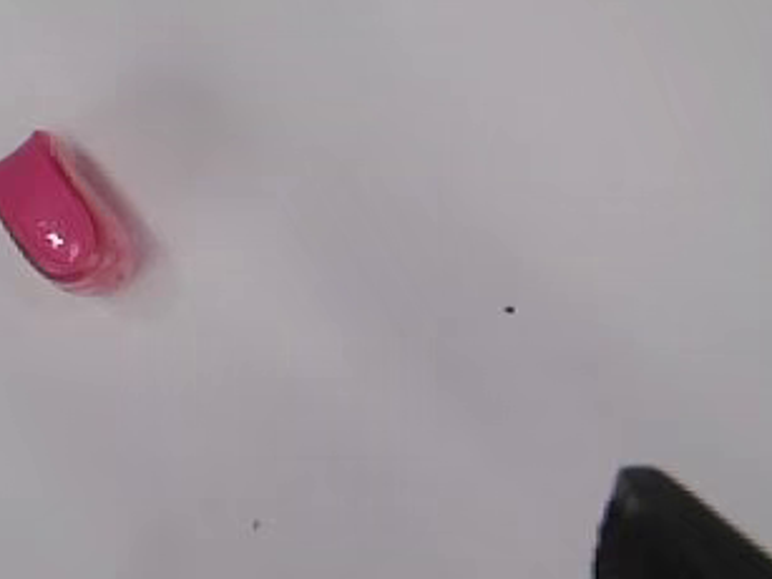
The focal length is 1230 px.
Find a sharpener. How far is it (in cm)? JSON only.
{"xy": [59, 215], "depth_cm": 27.2}
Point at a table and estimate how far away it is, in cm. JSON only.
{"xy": [602, 71], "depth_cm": 30.0}
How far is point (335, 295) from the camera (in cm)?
30.3
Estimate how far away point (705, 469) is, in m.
0.295
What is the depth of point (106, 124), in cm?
30.9
